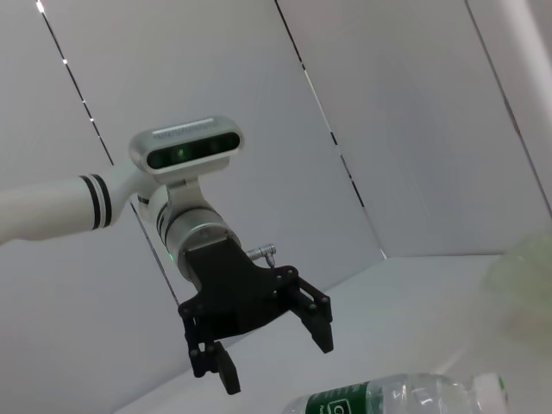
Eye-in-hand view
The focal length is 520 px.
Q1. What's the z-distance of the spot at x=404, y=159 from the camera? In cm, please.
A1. 87.9

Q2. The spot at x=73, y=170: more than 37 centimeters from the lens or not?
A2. Yes

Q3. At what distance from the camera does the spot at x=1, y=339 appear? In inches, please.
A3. 31.9

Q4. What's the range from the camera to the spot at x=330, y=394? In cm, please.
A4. 43.3

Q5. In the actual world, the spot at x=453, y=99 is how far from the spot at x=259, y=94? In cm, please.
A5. 38.0

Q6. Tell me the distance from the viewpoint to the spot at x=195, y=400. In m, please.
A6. 0.725

